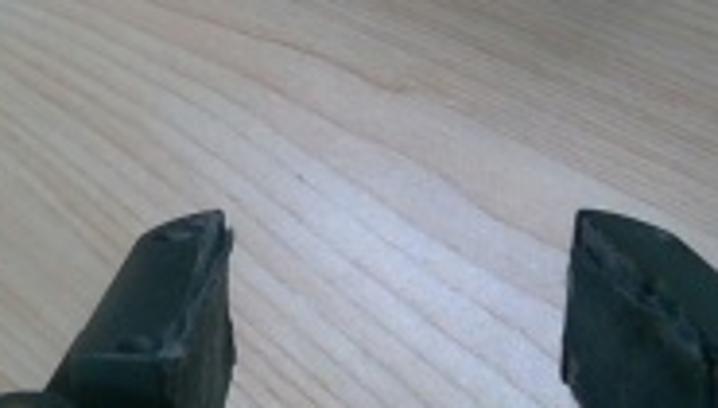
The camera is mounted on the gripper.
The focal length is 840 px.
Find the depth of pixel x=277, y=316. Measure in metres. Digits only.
0.19
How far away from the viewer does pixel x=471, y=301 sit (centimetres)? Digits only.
18
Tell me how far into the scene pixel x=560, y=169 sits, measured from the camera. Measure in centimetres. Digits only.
19
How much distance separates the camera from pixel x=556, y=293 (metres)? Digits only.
0.18
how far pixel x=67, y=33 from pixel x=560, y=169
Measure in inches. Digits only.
6
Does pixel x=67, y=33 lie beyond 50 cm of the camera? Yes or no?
No
